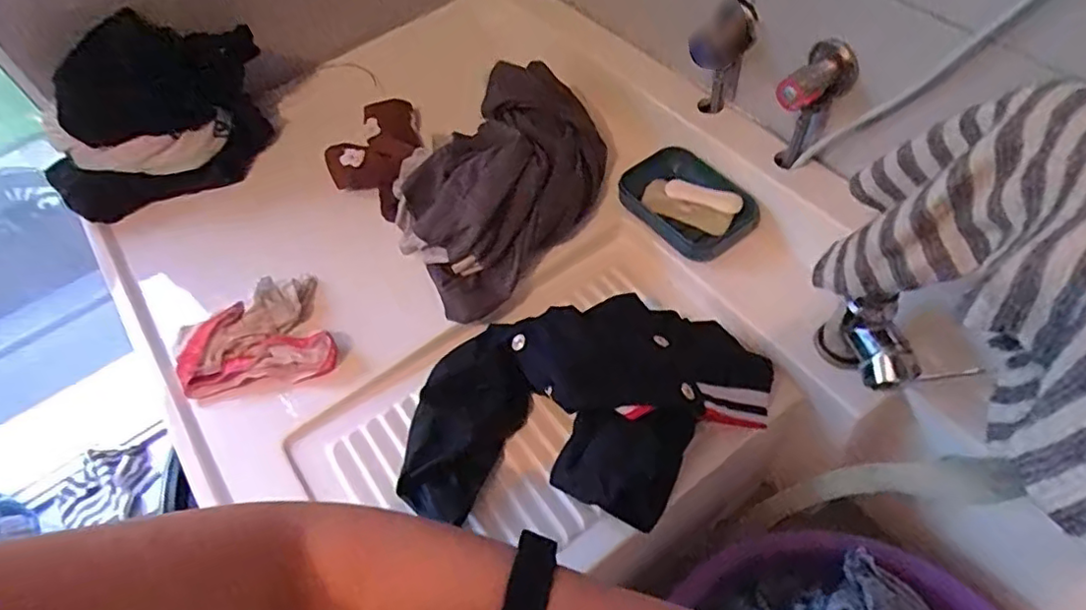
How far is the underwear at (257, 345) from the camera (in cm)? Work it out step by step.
Edges: (175, 372), (337, 344)
True size ≈ 15.6 cm
Size in the image = √((337 − 175)² + (372 − 344)²) = 164 px
Focal length ≈ 610 px
Distance = focal length × true size ÷ size in the image = 610 × 15.6 ÷ 164 = 58.0 cm
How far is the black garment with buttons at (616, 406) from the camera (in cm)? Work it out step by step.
Edges: (416, 406), (768, 415)
True size ≈ 29.3 cm
Size in the image = √((768 − 416)² + (415 − 406)²) = 352 px
Distance = focal length × true size ÷ size in the image = 610 × 29.3 ÷ 352 = 50.8 cm
